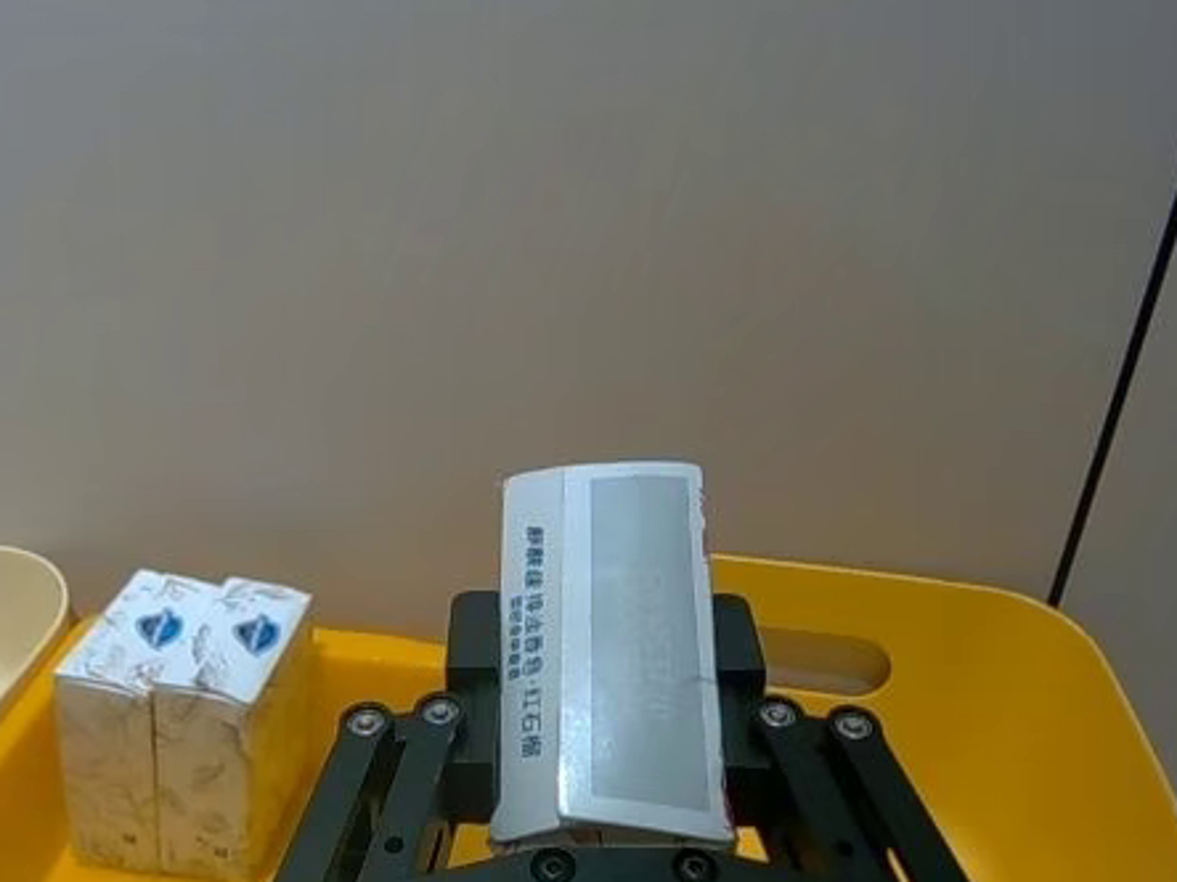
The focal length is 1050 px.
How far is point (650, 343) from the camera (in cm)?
36.2
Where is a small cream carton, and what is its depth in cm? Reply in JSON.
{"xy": [229, 703], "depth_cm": 34.6}
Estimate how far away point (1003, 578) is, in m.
0.384
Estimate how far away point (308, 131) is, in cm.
34.4
